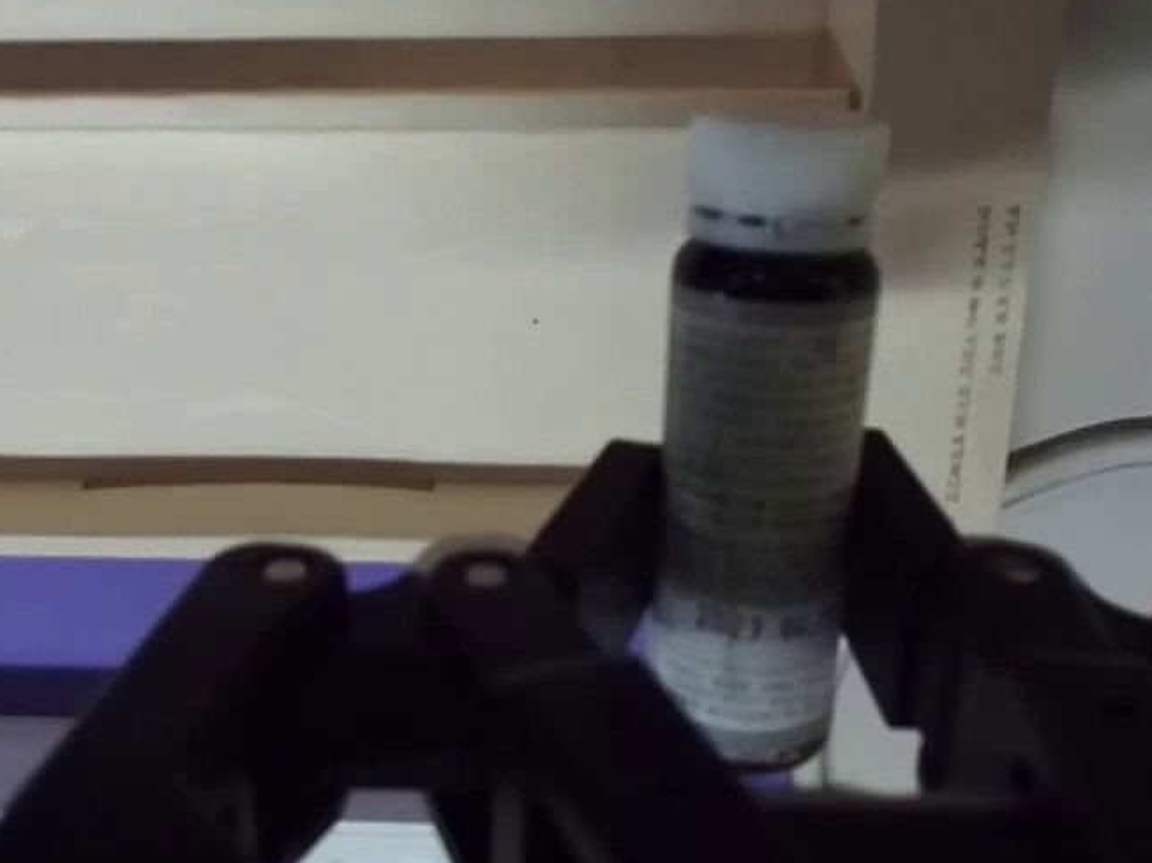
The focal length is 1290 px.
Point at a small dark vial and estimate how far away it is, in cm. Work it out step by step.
Pixel: (771, 431)
Opposite edges: (662, 435), (861, 449)
Apparent size = √((861 - 662)² + (449 - 435)²) = 199 px
True size ≈ 2.4 cm
Distance = focal length × true size / apparent size = 1290 × 2.4 / 199 = 15.6 cm
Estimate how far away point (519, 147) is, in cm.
26.9
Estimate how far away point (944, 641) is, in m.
0.131
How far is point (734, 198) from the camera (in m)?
0.151
